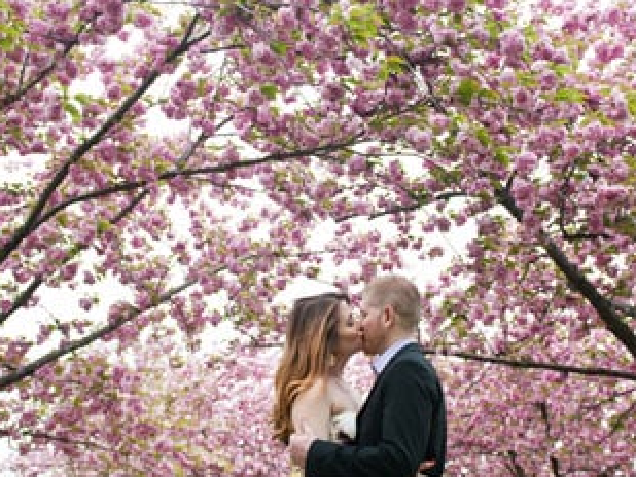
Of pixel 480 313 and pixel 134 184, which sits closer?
pixel 134 184

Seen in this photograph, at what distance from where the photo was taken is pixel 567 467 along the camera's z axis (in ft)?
43.2

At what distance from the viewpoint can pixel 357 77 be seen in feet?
17.7

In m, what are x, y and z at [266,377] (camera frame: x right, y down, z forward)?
(-1.16, 3.14, 17.22)

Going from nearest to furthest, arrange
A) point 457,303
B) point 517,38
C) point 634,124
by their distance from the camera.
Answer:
point 517,38, point 634,124, point 457,303

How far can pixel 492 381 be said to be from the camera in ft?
42.6

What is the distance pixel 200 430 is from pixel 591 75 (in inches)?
436

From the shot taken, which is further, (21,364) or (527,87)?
(21,364)

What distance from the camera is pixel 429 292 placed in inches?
367

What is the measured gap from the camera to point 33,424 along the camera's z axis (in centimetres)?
969

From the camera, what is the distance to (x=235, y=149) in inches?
280

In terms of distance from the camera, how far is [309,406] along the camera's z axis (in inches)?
125

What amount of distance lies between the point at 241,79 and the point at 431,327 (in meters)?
3.92

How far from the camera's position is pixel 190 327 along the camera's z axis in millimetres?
9139

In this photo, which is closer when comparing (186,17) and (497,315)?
(186,17)

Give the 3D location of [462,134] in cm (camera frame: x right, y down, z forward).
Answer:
(100, -72, 502)

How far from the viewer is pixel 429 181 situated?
659 cm

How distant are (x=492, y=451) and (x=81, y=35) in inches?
452

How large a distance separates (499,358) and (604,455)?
607cm

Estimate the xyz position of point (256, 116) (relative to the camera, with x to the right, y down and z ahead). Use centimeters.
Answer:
(-51, -101, 601)

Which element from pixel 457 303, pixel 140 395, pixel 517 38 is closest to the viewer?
pixel 517 38

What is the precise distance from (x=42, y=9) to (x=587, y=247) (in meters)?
5.59

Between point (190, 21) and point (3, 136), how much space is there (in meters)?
2.31
